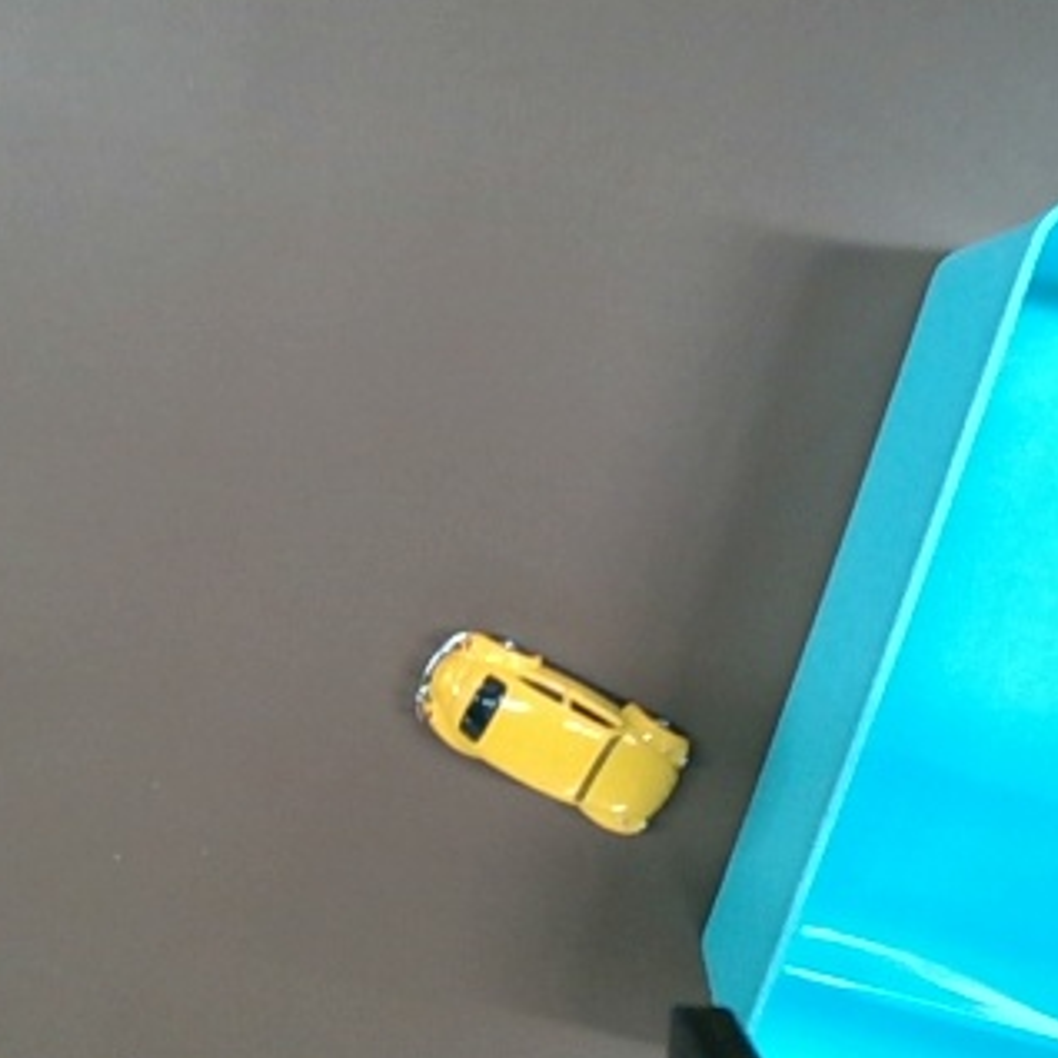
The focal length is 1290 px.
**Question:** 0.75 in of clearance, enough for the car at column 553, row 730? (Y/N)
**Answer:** N

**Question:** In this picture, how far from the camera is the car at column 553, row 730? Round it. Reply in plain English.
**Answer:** The car at column 553, row 730 is at a depth of 49 cm.

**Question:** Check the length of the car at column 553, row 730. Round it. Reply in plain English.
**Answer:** Measured end to end, the car at column 553, row 730 is approximately 11 cm.

